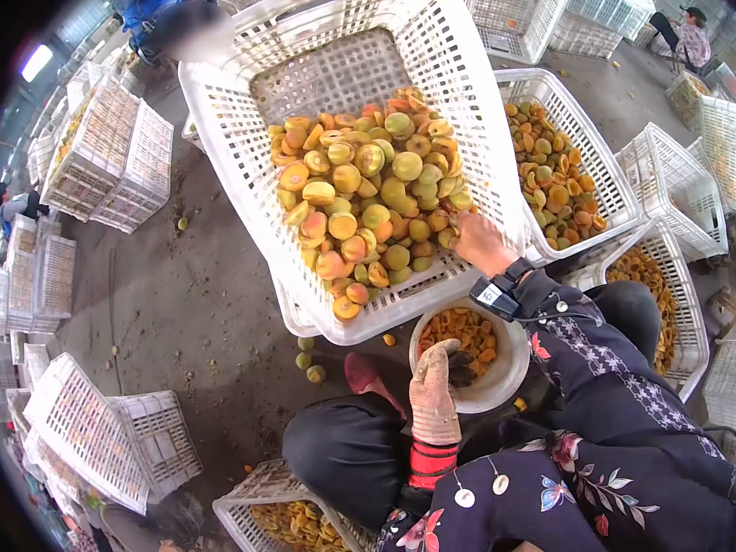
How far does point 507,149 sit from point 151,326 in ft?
4.018

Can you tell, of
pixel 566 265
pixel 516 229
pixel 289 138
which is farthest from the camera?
pixel 566 265

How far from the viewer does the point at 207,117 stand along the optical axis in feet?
0.884

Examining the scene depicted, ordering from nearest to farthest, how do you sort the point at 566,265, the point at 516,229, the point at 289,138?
the point at 516,229, the point at 289,138, the point at 566,265

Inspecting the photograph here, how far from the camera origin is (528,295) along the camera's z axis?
31.4 cm

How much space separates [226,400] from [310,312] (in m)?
0.643

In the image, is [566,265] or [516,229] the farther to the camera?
[566,265]

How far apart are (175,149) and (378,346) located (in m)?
1.302

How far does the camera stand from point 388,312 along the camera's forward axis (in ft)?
1.520

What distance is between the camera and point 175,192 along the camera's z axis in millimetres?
951

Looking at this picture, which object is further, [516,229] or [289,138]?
[289,138]

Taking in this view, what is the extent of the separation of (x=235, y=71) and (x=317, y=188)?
0.902ft

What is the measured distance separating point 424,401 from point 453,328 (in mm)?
429

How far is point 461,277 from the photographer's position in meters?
0.461

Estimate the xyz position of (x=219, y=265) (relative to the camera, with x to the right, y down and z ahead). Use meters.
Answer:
(-0.513, -0.038, 0.873)

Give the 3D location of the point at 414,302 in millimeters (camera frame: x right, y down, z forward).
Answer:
(76, 43, 453)

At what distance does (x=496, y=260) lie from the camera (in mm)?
375

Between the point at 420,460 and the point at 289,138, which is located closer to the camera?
the point at 420,460

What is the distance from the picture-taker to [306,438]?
30.1cm

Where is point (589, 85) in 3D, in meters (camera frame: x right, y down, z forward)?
(1.045, -0.970, 0.817)

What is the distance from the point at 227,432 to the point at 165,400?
0.907ft

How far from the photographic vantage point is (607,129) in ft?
2.587

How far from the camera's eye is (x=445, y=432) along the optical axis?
0.960 feet
